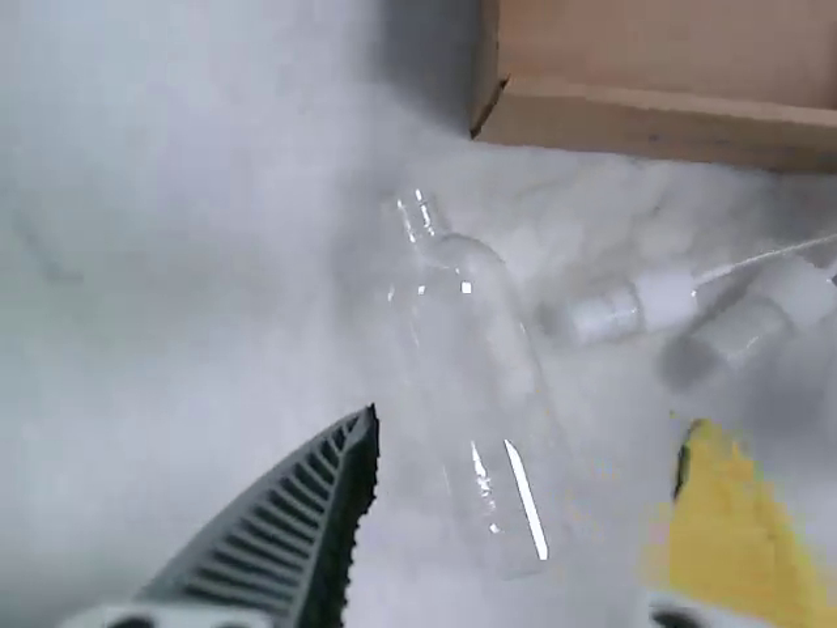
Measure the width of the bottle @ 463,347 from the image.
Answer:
43 millimetres
